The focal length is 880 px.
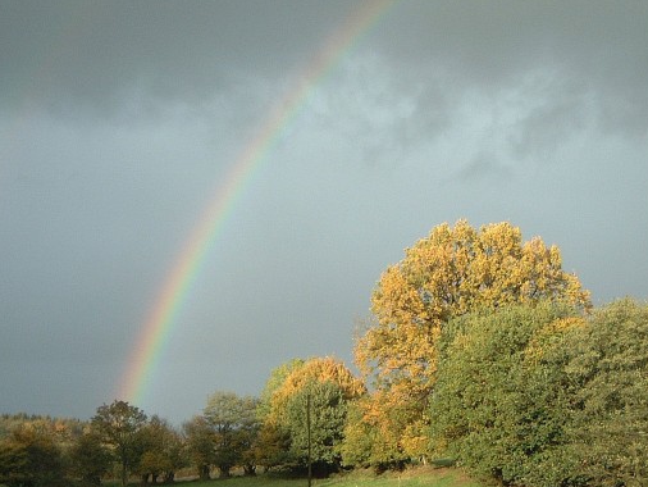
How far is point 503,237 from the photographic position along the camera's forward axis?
175ft

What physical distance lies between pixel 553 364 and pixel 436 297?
11943 mm

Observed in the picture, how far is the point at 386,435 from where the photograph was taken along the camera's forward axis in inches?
2157

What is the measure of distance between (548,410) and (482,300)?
1088 centimetres

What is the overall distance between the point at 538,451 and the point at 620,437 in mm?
5910

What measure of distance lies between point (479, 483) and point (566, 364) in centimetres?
985

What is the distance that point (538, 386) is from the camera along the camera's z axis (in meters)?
43.1

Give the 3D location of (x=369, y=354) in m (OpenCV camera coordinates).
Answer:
(2.81, 6.83, 53.80)

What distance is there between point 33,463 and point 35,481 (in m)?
1.38

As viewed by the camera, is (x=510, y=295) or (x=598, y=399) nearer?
(x=598, y=399)

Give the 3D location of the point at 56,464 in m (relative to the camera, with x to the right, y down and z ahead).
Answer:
(-4.39, 3.64, 14.57)

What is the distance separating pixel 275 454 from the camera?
7496 centimetres

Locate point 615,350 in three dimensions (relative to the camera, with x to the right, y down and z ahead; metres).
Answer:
(13.82, 5.08, 41.01)

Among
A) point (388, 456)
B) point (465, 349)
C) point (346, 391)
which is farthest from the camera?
point (346, 391)

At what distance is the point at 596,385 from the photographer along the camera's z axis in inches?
1585

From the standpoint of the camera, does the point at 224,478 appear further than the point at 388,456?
Yes

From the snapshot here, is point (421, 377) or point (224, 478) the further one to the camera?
point (224, 478)

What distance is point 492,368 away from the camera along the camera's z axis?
1789 inches

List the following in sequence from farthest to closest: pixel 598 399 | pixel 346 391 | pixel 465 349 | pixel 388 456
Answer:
pixel 346 391
pixel 388 456
pixel 465 349
pixel 598 399

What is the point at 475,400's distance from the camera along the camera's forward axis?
46097 millimetres

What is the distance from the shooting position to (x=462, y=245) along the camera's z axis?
54.1m

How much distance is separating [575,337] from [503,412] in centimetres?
546

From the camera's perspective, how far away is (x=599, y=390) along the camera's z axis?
39.8m
